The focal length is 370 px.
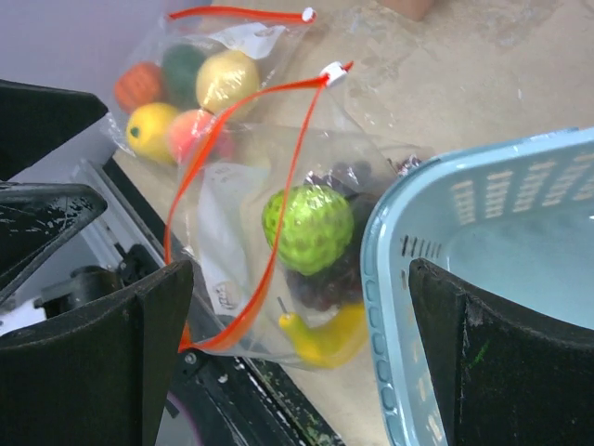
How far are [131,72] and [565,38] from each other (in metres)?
0.49

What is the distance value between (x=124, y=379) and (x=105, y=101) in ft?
1.89

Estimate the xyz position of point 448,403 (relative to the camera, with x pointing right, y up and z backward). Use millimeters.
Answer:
(44, -54, -110)

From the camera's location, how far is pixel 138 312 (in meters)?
0.10

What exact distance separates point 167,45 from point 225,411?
469mm

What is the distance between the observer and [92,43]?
0.49 m

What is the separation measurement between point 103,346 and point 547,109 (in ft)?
1.29

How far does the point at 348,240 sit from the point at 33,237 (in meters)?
0.21

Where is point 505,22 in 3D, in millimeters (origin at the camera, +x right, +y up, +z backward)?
(199, 202, -355)

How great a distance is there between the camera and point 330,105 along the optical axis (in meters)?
0.42

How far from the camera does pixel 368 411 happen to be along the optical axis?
0.37 meters

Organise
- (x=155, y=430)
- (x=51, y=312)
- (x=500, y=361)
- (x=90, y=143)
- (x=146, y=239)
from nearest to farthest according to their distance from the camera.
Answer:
(x=500, y=361), (x=155, y=430), (x=51, y=312), (x=146, y=239), (x=90, y=143)

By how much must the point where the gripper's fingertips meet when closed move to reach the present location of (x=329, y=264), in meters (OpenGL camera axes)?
(0.023, -0.014, -0.148)

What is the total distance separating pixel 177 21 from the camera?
1.744 feet

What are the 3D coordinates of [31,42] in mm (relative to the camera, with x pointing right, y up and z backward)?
(-337, 230, -446)

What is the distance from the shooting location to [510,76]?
1.140ft

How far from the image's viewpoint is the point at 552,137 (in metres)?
0.18

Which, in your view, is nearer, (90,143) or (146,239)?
(146,239)

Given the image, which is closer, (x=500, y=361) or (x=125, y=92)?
(x=500, y=361)

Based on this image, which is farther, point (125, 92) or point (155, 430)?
point (125, 92)

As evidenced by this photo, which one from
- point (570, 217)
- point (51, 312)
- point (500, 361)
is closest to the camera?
point (500, 361)

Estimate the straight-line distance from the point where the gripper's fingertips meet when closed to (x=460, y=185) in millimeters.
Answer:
125

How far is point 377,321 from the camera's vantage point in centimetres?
20.8

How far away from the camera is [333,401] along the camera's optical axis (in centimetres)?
39.0

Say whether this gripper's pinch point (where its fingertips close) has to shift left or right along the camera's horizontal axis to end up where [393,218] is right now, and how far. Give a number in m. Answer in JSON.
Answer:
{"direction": "right", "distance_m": 0.052}

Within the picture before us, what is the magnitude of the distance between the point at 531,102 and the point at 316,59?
0.780 ft

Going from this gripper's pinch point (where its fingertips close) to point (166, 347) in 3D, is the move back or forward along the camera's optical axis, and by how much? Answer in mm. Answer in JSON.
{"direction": "back", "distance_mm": 29}
